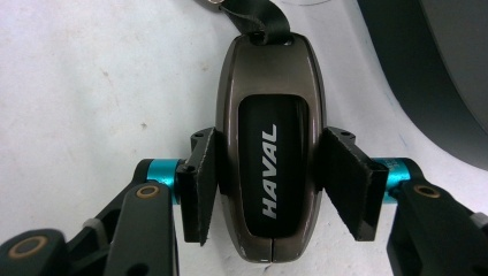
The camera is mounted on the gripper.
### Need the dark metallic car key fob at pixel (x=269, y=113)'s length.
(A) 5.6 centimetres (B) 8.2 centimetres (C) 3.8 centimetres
(B) 8.2 centimetres

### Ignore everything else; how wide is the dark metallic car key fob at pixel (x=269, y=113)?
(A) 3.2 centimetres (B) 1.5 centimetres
(A) 3.2 centimetres

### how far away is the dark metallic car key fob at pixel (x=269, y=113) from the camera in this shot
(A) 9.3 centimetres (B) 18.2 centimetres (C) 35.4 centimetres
(A) 9.3 centimetres

